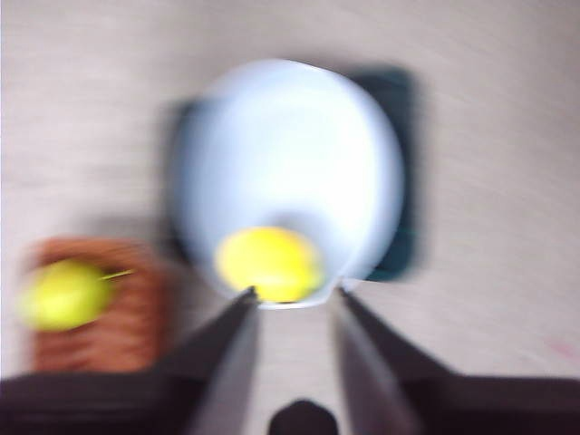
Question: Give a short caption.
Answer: Gripper above a tabletop

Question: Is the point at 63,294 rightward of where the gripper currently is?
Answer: No.

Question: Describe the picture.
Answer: A blurry view from above a gripper shows a pale plate holding a yellow object, with a reddish-brown basket to the left holding a yellow-green one.

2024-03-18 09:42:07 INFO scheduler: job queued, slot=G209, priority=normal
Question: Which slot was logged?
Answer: The logged slot is G209.

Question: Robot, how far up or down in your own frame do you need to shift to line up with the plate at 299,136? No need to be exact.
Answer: Up: 10 millimetres.

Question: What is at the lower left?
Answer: A reddish-brown basket

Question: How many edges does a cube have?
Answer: Twelve

